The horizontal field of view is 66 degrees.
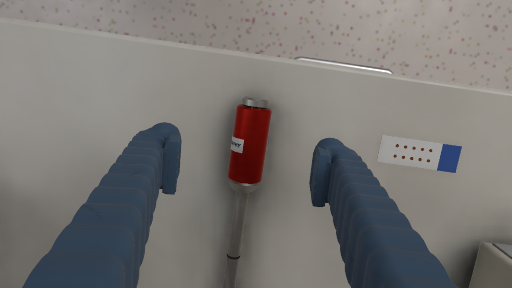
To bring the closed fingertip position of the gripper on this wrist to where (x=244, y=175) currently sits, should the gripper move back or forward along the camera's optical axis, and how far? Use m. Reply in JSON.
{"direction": "forward", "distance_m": 0.047}

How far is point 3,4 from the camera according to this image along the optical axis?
1259 millimetres

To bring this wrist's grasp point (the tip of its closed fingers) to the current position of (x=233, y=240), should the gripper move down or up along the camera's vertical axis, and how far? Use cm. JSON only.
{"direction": "down", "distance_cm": 7.6}

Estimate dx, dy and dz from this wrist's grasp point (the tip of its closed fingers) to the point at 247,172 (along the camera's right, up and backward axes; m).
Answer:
(0.000, -0.011, -0.046)

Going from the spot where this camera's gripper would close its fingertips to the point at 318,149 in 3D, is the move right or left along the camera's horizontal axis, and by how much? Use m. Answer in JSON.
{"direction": "right", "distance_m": 0.052}

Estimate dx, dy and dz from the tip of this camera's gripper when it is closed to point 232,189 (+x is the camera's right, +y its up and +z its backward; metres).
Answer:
(-0.015, -0.030, -0.082)

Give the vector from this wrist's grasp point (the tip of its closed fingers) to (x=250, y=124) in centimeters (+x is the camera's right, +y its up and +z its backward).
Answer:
(0.3, 3.1, -3.8)

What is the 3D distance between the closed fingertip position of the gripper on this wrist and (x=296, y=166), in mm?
90

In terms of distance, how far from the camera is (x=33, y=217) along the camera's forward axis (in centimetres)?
39.3

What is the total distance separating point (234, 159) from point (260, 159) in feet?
0.07

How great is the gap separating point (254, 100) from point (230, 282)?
17.5cm

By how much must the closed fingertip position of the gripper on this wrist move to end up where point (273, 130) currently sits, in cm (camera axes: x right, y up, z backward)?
(2.4, 2.7, -7.1)

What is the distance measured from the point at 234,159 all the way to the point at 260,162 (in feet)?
0.08

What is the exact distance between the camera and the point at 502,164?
377mm

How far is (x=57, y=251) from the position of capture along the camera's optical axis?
110 mm

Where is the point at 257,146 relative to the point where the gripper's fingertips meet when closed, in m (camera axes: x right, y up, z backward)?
(0.009, 0.012, -0.044)

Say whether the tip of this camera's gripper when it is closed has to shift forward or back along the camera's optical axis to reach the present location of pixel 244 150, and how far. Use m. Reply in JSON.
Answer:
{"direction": "forward", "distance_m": 0.043}

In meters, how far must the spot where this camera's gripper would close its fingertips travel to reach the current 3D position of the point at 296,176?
0.09

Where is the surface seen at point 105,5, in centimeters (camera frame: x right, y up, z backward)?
(-47.5, 43.7, -125.6)

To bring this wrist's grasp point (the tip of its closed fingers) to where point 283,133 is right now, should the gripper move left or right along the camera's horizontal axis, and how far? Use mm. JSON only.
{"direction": "right", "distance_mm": 33}
